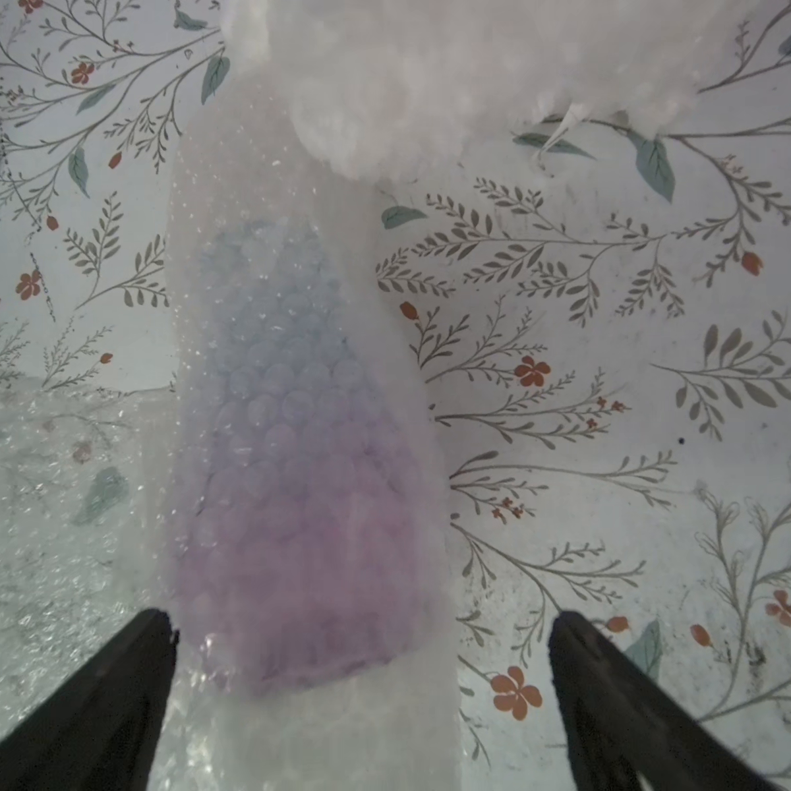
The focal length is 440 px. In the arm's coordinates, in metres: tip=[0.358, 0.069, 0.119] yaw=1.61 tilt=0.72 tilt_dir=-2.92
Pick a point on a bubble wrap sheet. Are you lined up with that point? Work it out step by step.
Bubble wrap sheet: pixel (320, 556)
Spot straight below the gripper: (374, 619)
Gap right in the picture ≈ -0.013 m
Gap up in the picture ≈ 0.015 m
Picture right, in the arm's axes = (cos(yaw), sin(yaw)) = (cos(1.61), sin(1.61)) = (-0.039, 0.999)
Picture up, in the arm's axes = (-sin(yaw), cos(yaw)) = (-0.999, -0.039)
Move = gap right · picture right + gap up · picture up = -0.013 · (-0.039, 0.999) + 0.015 · (-0.999, -0.039) = (-0.014, -0.014) m
Target = tip + move = (0.358, 0.069) + (-0.014, -0.014) = (0.344, 0.055) m
Distance to move = √((-0.014)² + (-0.014)²) = 0.01980 m
Lined up (within 0.02 m)? 0.01980 < 0.02, so yes
